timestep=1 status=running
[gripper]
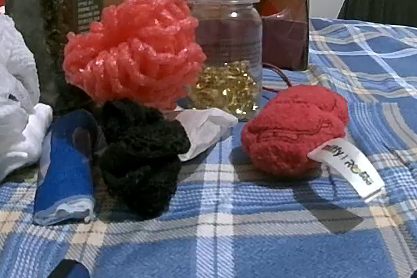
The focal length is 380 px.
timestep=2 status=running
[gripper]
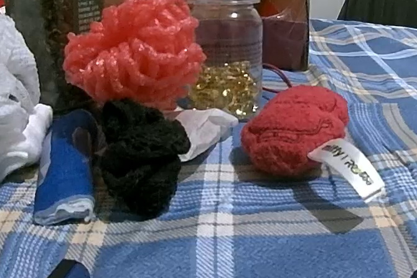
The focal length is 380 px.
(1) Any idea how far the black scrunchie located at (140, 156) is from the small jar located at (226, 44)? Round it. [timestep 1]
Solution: 0.09 meters
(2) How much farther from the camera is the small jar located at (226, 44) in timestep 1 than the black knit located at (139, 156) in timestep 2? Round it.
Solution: 0.07 meters
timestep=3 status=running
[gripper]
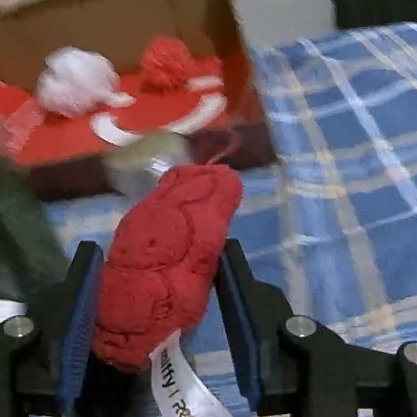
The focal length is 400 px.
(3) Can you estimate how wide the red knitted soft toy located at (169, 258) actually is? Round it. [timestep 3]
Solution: 0.03 meters
